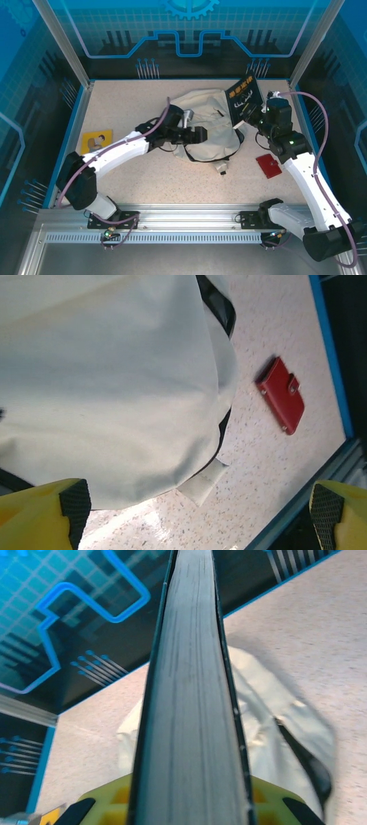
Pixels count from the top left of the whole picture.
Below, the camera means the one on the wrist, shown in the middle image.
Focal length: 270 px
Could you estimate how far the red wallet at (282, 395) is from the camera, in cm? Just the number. 40.7
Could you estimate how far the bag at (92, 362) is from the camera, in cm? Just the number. 19.5
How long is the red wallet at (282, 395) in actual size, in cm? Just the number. 10.9
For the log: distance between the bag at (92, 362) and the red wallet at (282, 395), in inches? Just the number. 11.7
